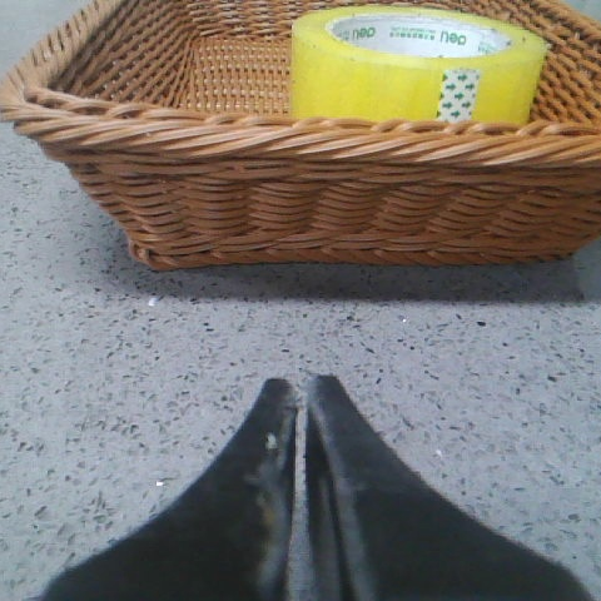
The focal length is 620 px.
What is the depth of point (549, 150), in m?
0.178
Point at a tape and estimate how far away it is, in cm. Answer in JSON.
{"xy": [416, 66], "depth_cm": 23.4}
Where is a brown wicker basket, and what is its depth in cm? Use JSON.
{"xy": [338, 189], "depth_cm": 19.5}
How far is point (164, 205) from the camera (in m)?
0.198
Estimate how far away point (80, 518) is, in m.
0.148
